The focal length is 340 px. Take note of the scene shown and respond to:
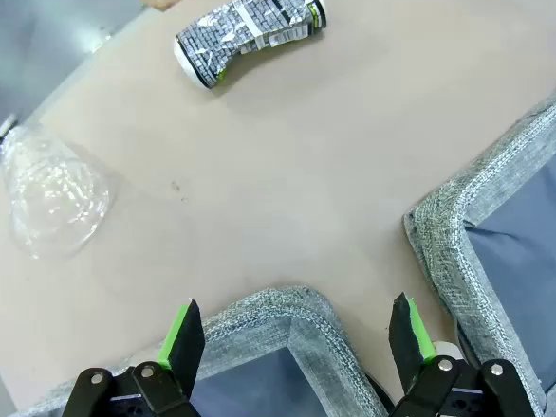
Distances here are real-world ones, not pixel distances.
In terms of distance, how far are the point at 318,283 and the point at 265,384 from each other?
82 millimetres

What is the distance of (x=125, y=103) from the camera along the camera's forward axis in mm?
280

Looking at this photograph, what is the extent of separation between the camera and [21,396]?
0.262 metres

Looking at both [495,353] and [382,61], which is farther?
[382,61]

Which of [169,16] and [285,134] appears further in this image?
[169,16]

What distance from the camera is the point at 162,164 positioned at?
0.264 m

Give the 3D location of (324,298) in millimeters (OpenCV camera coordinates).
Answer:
(32, 61, 228)

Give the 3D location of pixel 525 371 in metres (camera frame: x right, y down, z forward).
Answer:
(0.181, 0.117, 0.183)

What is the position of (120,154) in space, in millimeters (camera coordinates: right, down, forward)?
(-136, -48, 273)

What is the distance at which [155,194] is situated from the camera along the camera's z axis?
26.2cm

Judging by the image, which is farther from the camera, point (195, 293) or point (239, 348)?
point (195, 293)

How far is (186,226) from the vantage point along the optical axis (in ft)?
0.831

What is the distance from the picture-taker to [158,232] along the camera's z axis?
256 mm

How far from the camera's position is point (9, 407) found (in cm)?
26.3

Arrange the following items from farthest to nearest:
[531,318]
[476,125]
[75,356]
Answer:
[75,356], [476,125], [531,318]

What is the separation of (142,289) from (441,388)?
232mm

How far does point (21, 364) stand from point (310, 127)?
1.229 ft

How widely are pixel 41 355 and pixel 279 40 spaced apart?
14.25 inches

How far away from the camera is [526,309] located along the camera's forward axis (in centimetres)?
19.6

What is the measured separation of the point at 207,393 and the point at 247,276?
96 mm

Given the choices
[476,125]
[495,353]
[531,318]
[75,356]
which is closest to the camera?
[495,353]

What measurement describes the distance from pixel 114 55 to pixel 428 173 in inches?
12.00

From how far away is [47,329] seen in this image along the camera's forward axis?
0.264 meters
